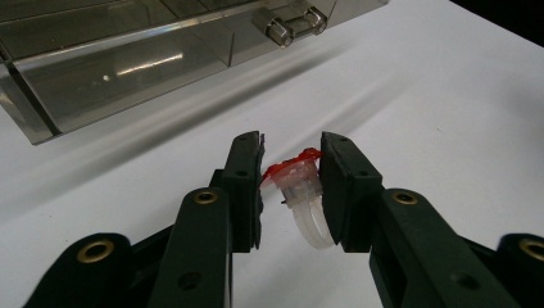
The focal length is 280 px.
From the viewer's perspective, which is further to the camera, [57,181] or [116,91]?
[57,181]

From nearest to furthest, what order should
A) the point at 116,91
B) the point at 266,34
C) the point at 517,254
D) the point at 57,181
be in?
the point at 517,254
the point at 116,91
the point at 266,34
the point at 57,181

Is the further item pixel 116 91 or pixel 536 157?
pixel 536 157

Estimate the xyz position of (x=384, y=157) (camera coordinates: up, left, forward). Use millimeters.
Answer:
(-2, -82, 204)

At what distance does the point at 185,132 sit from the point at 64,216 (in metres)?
0.079

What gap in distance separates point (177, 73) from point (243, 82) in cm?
12.0

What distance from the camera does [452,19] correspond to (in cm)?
37.2

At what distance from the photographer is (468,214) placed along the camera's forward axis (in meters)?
0.188

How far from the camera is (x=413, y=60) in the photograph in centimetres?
29.1

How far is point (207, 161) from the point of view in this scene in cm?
17.4

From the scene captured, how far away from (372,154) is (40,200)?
20.4cm

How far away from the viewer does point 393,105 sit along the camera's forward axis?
0.791 feet

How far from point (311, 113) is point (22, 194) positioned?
0.183 meters

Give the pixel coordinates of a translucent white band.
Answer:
(295, 182)

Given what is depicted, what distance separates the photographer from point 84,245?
61mm

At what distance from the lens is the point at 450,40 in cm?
33.5

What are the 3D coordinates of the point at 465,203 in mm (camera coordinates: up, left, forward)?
(-34, -135, 193)

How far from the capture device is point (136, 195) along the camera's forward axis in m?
0.153
